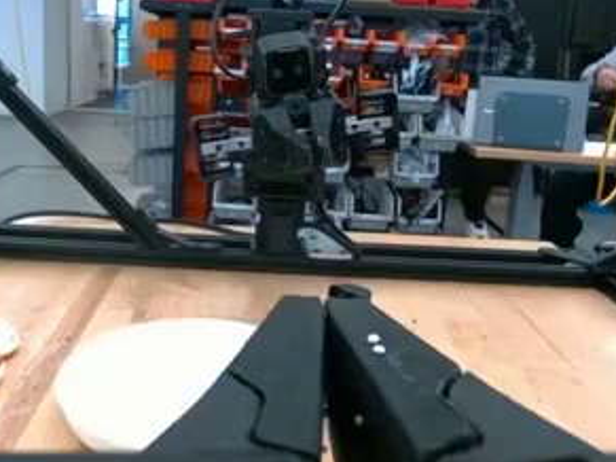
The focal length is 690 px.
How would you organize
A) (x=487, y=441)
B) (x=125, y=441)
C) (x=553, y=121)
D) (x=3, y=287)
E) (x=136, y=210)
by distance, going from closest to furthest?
(x=487, y=441) < (x=125, y=441) < (x=3, y=287) < (x=136, y=210) < (x=553, y=121)

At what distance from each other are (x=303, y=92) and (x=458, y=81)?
1863 mm

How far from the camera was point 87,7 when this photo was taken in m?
4.774

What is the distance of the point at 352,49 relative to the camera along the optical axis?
223.9 centimetres

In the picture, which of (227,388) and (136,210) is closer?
(227,388)

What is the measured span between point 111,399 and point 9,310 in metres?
0.205

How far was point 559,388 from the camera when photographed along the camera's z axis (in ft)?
1.853

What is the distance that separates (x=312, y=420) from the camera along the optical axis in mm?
65

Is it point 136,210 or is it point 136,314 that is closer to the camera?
point 136,314

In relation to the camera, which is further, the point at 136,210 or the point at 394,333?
the point at 136,210

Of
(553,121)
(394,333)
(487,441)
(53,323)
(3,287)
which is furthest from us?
(553,121)

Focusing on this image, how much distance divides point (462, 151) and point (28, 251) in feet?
6.005

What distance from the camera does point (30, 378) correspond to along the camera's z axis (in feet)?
1.661

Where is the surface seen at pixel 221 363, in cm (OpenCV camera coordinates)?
(-6.9, 10.3, 54.0)

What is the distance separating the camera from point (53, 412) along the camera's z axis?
1.529 ft

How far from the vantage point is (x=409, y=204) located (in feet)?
7.861

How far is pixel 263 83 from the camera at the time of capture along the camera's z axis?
23.37 inches

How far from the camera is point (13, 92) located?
70.7 centimetres

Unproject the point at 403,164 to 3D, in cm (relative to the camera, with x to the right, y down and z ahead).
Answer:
(31.1, -22.4, 231.9)

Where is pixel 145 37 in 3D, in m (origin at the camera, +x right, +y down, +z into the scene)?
(-0.658, -0.779, 2.688)

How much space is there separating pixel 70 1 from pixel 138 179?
266.7 cm

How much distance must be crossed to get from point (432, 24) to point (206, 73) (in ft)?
2.864
